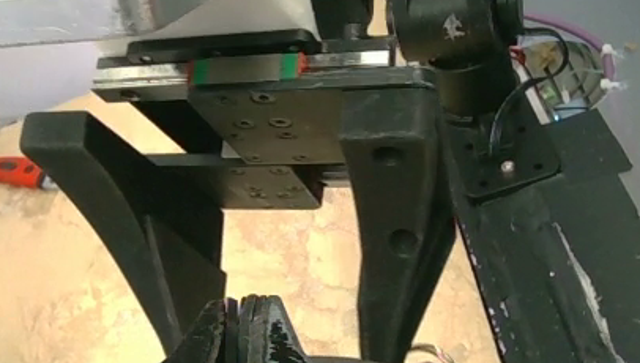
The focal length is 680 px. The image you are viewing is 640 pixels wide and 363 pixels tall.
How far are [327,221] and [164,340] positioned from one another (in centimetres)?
33.9

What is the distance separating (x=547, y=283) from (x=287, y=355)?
0.372 metres

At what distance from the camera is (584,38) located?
0.569 meters

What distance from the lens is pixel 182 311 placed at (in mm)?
207

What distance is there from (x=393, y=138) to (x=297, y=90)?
0.99 inches

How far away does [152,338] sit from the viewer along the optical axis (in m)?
0.528

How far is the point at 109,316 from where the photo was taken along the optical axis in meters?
0.559

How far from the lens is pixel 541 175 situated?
0.495 metres

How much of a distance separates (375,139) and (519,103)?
0.417 m

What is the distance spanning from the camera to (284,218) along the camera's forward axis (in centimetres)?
56.0

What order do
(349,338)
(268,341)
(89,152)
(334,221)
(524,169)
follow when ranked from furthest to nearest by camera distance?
1. (334,221)
2. (524,169)
3. (349,338)
4. (89,152)
5. (268,341)

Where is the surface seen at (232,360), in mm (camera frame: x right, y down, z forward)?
(-15, 31, 117)

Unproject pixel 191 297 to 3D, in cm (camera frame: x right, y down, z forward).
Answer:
(-4.1, 3.7, 21.4)

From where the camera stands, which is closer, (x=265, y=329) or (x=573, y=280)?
(x=265, y=329)

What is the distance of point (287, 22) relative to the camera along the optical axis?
0.520 ft

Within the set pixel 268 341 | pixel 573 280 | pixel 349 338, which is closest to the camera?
pixel 268 341

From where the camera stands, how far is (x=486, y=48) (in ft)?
1.518

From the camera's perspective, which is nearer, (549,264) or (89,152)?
(89,152)

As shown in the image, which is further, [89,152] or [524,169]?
[524,169]

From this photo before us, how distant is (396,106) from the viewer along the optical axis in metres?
0.150

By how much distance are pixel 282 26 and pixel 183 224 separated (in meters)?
0.081

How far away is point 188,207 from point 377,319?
72 mm

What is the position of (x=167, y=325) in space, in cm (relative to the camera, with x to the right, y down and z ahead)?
(-4.7, 4.5, 20.6)
